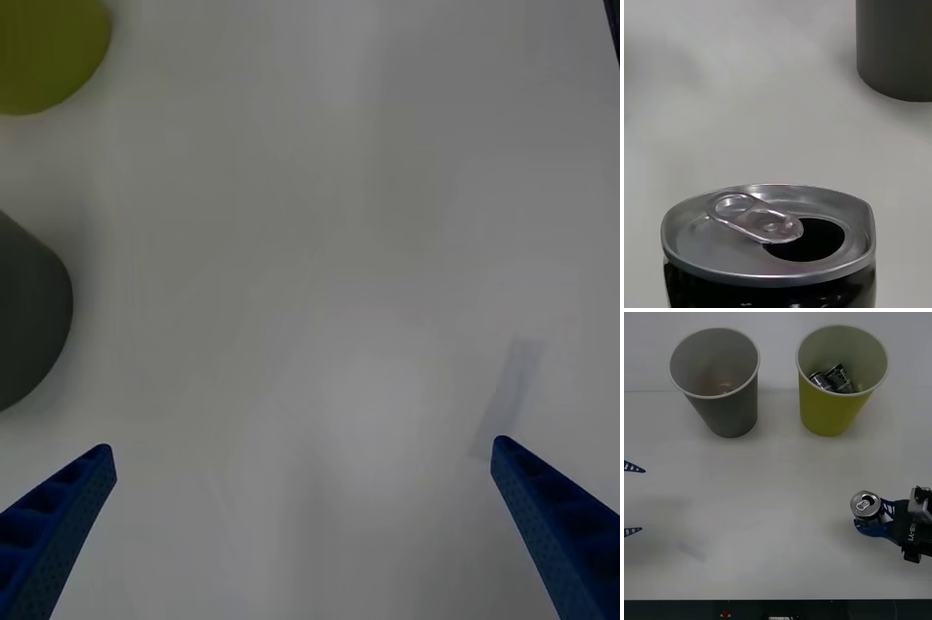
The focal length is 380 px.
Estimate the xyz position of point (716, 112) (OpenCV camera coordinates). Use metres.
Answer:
(-0.075, -0.049, 0.477)

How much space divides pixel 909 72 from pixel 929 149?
3.70 inches

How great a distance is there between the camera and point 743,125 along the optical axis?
45.6 cm

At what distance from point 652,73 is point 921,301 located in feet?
1.508

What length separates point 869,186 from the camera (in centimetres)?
37.7

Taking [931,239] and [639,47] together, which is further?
[639,47]

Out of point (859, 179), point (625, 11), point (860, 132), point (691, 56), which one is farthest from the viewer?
point (625, 11)

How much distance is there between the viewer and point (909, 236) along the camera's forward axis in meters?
0.331

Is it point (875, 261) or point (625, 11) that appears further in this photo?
point (625, 11)

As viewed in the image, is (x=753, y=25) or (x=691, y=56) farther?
(x=753, y=25)

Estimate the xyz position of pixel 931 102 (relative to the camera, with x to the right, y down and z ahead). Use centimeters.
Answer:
(18.3, -6.0, 46.5)

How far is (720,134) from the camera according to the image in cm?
44.7

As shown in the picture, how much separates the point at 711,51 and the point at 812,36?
6.05 inches

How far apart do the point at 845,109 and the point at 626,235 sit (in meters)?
0.286

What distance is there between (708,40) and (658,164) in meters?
0.271

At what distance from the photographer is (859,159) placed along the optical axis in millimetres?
404

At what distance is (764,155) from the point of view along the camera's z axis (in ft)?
1.366

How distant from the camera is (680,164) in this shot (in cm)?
41.6

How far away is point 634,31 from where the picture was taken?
2.143ft

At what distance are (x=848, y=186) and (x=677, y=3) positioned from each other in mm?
523

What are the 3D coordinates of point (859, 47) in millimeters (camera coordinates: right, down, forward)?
(101, -131, 494)

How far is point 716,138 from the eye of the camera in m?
0.443

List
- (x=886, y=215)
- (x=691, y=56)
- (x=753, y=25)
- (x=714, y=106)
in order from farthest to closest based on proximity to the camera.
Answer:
1. (x=753, y=25)
2. (x=691, y=56)
3. (x=714, y=106)
4. (x=886, y=215)
